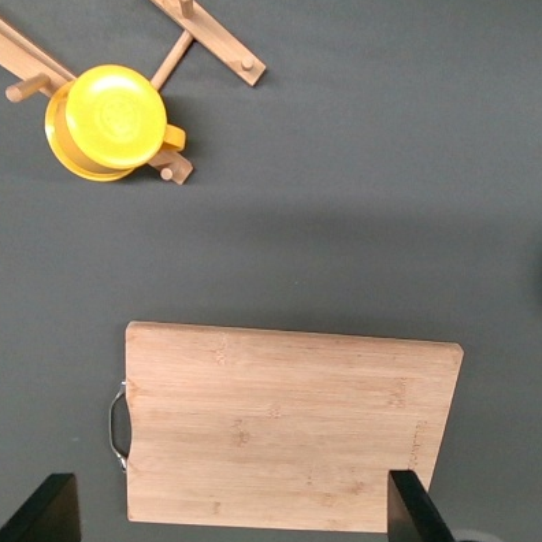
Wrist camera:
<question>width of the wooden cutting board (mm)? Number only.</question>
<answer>329</answer>
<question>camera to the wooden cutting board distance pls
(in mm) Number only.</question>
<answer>553</answer>
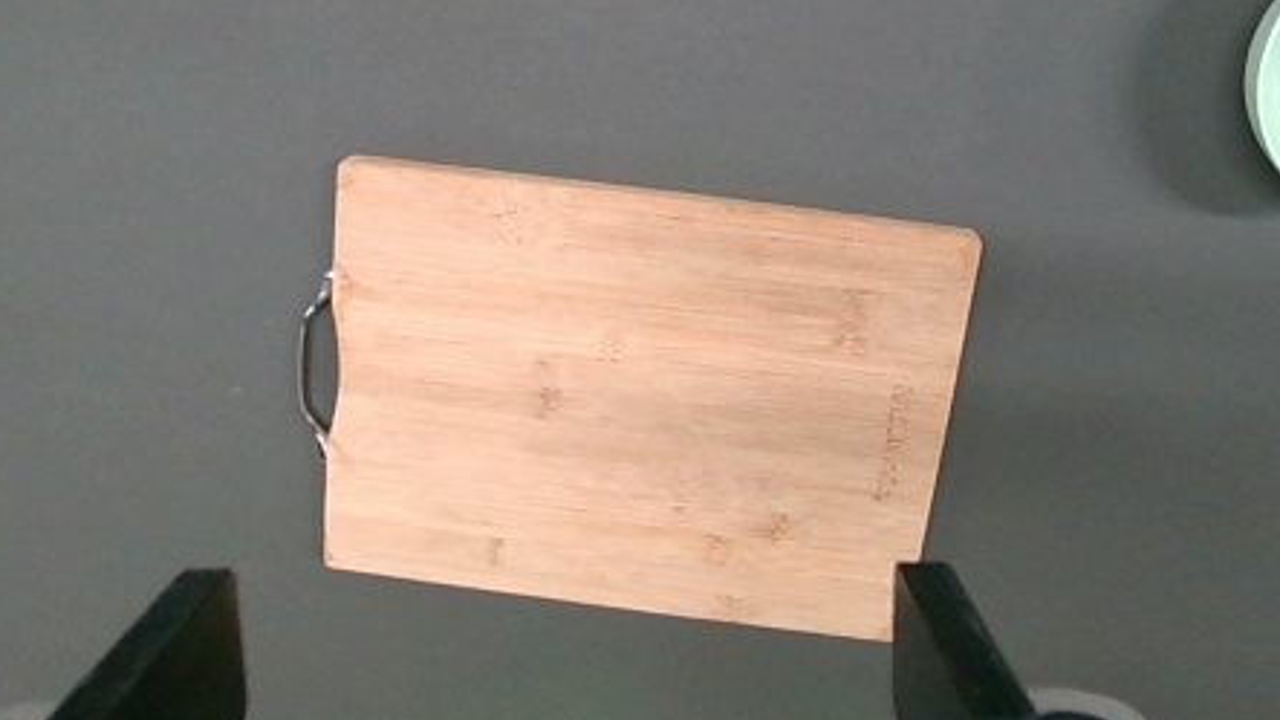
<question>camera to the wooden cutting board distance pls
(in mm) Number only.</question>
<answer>600</answer>
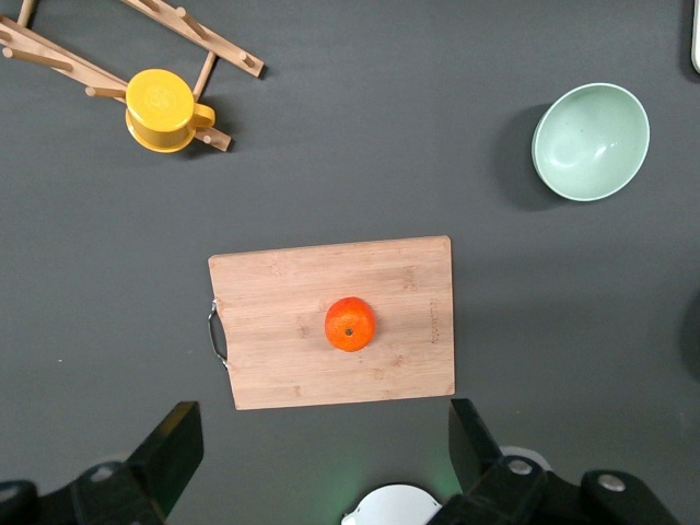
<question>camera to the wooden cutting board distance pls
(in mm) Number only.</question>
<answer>595</answer>
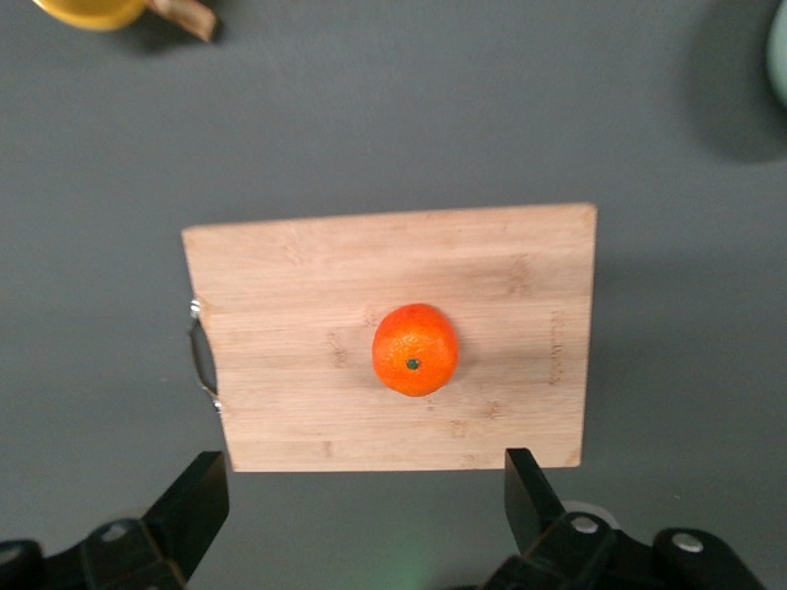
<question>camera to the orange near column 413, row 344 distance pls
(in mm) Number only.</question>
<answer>351</answer>
